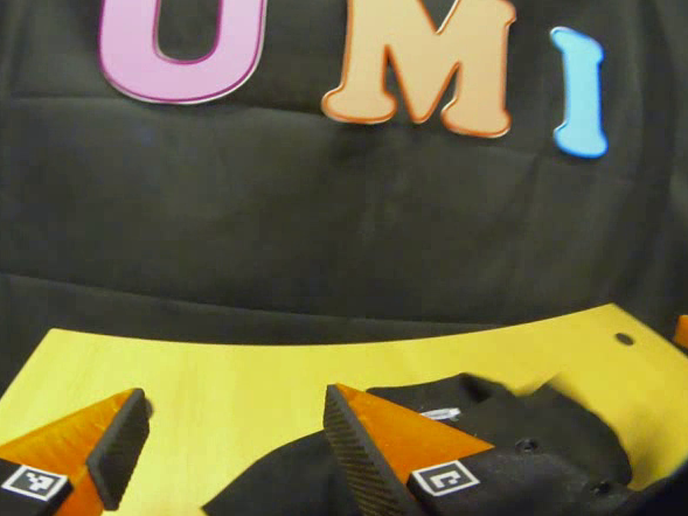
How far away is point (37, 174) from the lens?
0.392 meters

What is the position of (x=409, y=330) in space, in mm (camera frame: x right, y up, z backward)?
(128, -155, -684)

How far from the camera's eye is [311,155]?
0.497 meters

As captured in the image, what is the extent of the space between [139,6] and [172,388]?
584 millimetres

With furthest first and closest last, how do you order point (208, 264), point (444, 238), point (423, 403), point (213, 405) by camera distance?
point (444, 238) → point (208, 264) → point (423, 403) → point (213, 405)

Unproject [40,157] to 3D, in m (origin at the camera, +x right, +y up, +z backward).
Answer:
(-0.432, 0.162, -0.385)

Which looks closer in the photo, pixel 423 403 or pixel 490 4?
pixel 423 403

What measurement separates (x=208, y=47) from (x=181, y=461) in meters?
0.563

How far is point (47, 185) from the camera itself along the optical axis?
40.3 centimetres

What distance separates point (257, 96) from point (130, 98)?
0.595ft

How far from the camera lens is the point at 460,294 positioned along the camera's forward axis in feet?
2.246

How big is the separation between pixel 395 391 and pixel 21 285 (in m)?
0.594

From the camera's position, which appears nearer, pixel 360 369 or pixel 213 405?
pixel 213 405

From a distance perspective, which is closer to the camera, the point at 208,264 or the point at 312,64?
the point at 312,64

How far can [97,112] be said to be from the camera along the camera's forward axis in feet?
1.286

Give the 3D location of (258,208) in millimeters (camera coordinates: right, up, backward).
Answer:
(-119, 79, -509)

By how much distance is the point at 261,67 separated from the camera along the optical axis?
0.433 metres

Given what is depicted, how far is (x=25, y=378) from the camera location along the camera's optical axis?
26.0cm

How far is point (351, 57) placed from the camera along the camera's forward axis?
1.477ft

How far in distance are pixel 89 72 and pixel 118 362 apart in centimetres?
45.4

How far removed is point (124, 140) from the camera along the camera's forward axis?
41.8 centimetres

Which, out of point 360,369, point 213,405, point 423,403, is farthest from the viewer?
point 360,369

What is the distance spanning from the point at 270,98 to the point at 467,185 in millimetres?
347
